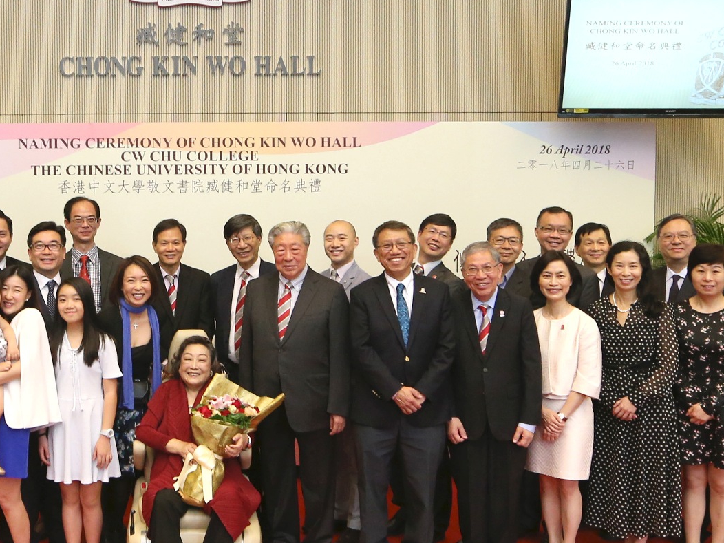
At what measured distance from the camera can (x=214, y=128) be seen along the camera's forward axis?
6100 mm

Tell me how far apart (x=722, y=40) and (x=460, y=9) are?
173 cm

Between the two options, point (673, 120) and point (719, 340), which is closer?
point (719, 340)

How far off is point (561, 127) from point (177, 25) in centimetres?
290

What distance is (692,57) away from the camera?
21.0ft

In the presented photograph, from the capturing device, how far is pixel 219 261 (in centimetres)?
627

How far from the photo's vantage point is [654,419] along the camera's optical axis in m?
4.54

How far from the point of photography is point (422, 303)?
423cm

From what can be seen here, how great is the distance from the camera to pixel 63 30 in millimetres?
5933

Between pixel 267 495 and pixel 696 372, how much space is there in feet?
7.06

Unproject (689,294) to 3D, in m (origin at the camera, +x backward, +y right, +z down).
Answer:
(-4.93, 1.63, 0.11)

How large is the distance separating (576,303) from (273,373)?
1628mm

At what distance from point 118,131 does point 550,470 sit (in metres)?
3.61

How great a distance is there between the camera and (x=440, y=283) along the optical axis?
425 centimetres

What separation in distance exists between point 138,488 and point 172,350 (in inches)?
28.0

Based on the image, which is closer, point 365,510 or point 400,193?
point 365,510

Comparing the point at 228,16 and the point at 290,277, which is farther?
the point at 228,16

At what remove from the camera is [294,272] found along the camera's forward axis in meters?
4.19

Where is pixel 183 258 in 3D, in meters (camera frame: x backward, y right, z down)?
(-6.08, -1.31, -0.10)

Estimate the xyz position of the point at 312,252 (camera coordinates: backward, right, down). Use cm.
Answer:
(-646, -41, -15)

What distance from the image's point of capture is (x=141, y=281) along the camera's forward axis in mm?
3978
